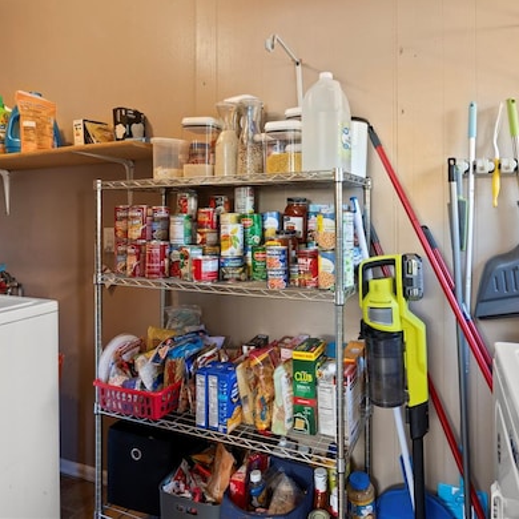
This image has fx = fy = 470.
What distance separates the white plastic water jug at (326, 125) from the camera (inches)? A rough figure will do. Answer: 55 inches
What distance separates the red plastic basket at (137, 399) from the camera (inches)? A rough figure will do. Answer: 59 inches
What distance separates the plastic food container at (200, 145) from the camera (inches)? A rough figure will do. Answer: 62 inches
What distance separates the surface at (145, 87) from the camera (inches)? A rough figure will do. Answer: 76 inches
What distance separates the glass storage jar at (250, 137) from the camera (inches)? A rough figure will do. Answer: 60 inches
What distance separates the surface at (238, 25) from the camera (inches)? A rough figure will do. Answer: 70 inches
